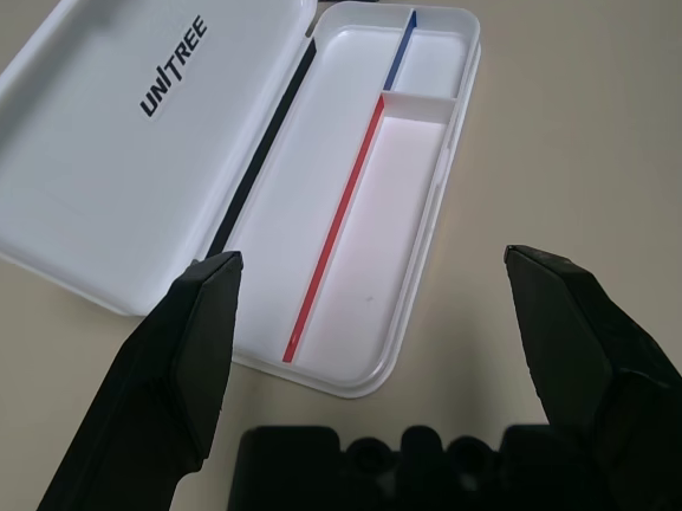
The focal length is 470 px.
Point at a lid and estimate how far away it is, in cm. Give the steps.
Location: (106, 149)
Edges: (25, 47), (250, 157)
Apparent span = sqrt((250 - 25)^2 + (157 - 47)^2) = 250 px
Physical span ≈ 9.3 cm
Distance from the camera = focal length * physical span / apparent span = 470 * 9.3 / 250 = 17.5 cm
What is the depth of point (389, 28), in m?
0.257
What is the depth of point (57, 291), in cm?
20.6
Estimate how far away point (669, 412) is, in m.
0.069
